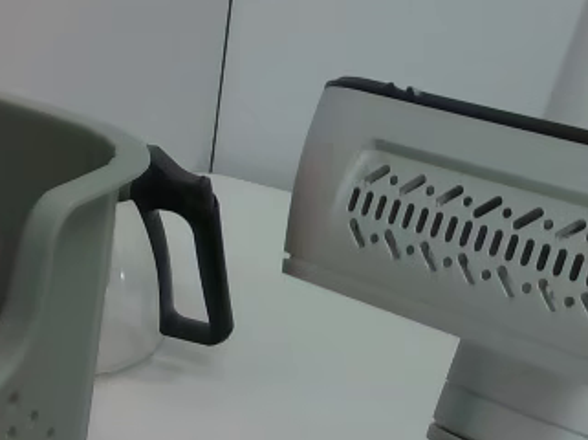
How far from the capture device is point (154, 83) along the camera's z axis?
87.5 centimetres

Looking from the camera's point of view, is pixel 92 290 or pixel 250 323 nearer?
pixel 92 290

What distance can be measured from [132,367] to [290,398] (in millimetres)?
88

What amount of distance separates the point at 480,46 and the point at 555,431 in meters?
0.686

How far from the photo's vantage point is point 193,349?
64.4cm

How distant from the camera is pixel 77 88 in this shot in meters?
0.771

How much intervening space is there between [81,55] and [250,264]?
7.19 inches

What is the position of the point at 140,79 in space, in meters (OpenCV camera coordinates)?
(-0.116, -0.106, 0.851)

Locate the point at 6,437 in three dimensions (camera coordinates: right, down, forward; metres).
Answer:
(-0.073, 0.056, 0.288)

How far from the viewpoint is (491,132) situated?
25.0cm

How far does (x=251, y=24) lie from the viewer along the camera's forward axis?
0.956 metres

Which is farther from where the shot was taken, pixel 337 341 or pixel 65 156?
pixel 337 341

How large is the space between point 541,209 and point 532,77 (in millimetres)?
682

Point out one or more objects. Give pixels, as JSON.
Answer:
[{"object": "black handle", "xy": [185, 259]}]

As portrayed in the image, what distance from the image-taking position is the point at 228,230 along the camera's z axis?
2.774 ft

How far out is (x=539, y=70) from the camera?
0.899 metres

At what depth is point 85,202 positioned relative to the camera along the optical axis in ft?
0.919

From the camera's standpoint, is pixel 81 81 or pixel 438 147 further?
pixel 81 81
